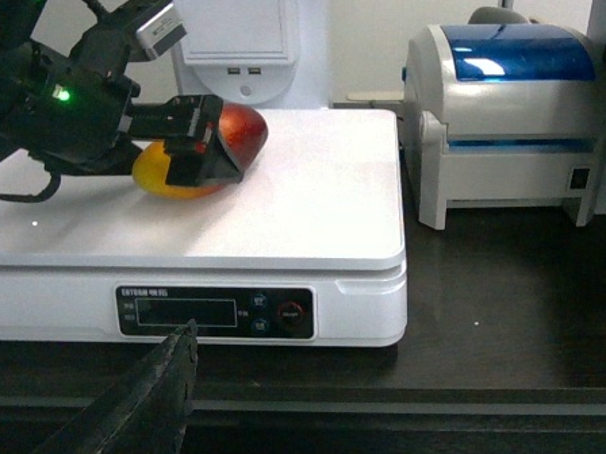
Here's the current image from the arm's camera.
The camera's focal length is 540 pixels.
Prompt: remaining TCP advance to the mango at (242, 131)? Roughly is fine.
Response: That'd be 32 cm.

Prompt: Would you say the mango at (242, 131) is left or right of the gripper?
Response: Confirmed: left.

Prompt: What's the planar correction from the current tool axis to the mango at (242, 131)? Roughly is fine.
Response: Move 11 cm to the left and 8 cm down.

